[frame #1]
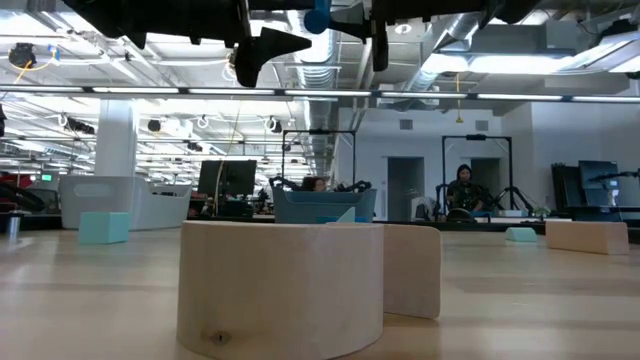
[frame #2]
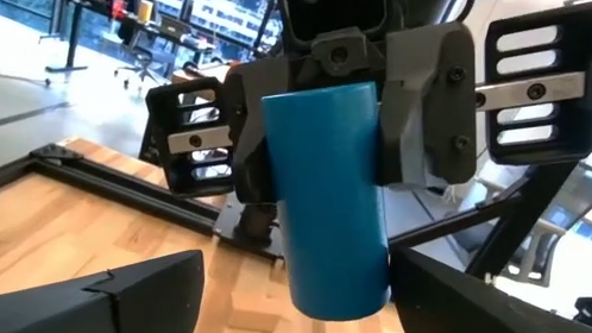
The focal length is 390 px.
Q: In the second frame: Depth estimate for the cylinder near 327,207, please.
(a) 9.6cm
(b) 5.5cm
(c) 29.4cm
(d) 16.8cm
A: a
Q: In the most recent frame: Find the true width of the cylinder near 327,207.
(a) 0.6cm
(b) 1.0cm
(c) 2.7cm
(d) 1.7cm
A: c
